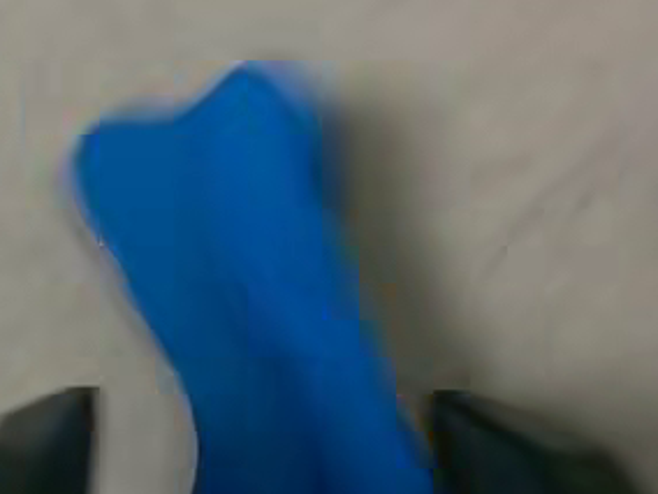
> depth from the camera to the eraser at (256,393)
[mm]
Roughly 110 mm from the viewpoint.
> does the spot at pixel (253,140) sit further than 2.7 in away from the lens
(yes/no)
yes
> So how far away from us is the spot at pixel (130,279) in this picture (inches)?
About 4.8 in.
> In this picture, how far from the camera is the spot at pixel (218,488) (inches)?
The spot at pixel (218,488) sits about 4.2 in away.
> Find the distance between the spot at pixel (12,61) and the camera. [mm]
The depth is 162 mm.
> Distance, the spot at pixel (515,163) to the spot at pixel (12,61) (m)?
It comes to 0.089 m.
